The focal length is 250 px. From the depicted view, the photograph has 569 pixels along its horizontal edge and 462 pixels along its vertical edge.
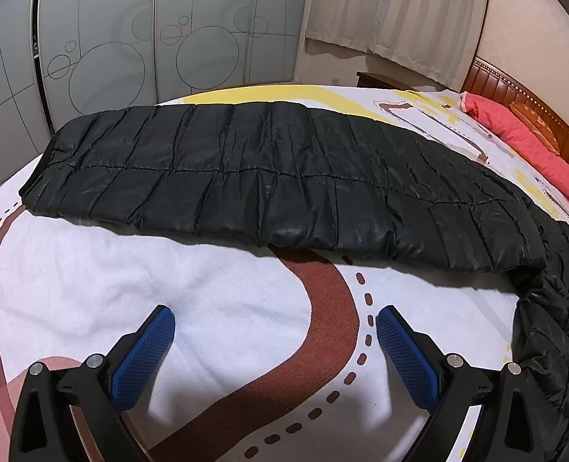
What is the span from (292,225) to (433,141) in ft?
0.75

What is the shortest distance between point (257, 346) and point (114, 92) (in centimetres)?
163.1

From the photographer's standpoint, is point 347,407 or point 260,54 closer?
point 347,407

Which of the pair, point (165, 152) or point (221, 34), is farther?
point (221, 34)

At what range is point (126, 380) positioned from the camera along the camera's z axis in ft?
0.18

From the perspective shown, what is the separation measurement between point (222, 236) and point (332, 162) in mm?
89

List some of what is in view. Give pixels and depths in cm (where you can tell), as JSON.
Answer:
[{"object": "red pillow", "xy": [524, 142]}, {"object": "black quilted coat", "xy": [277, 181], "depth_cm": 14.3}, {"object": "bed", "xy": [196, 285], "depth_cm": 10.7}]

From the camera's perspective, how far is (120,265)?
0.11 metres

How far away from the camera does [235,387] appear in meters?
0.08

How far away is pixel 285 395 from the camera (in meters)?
0.08

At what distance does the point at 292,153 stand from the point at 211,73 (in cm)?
173.9

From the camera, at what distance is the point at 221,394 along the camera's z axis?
0.251ft

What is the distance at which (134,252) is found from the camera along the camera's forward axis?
4.43 inches

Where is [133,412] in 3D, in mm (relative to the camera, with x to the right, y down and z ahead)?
(-58, 70, 63)

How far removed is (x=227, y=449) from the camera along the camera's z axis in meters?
0.06

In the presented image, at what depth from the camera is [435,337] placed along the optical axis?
10.2 centimetres

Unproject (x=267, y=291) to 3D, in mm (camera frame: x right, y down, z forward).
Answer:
(-7, 28, 110)

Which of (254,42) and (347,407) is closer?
(347,407)
